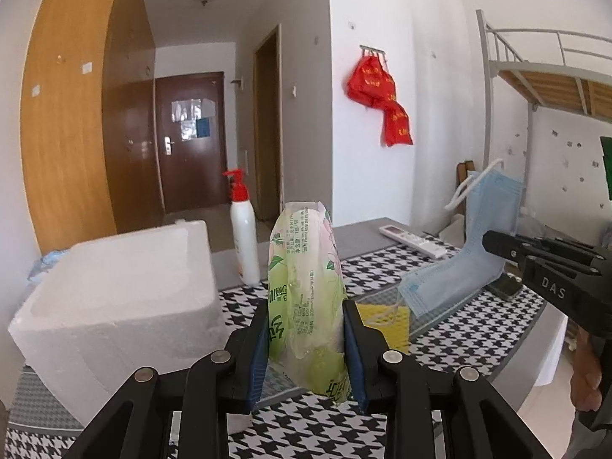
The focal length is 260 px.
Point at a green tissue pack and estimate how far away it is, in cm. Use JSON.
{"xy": [306, 293], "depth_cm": 10.2}
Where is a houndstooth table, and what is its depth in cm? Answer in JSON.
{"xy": [303, 440], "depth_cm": 19.3}
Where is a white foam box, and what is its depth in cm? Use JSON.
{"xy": [121, 296], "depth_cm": 14.0}
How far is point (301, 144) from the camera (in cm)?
179.4
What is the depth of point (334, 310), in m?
0.100
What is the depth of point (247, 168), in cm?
325.8
